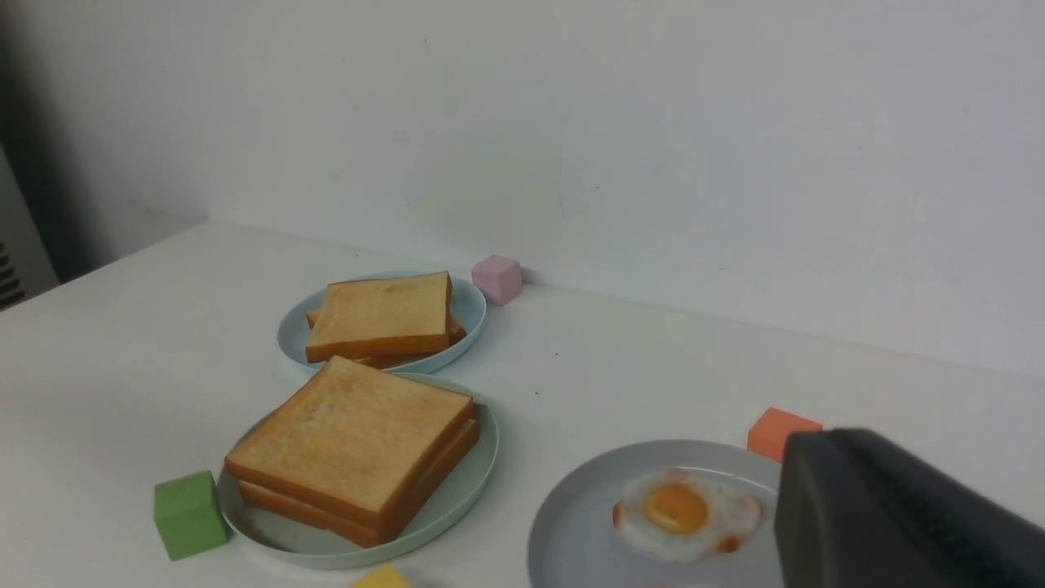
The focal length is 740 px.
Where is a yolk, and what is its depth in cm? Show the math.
Location: (676, 509)
Edges: (654, 488), (697, 530)
Apparent span = sqrt((697 - 654)^2 + (530 - 488)^2) = 60 px
Real span: about 3.7 cm
Distance = focal length * real span / apparent span = 740 * 3.7 / 60 = 45.6 cm
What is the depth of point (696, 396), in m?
0.568
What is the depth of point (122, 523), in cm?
49.0
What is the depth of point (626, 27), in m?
0.590
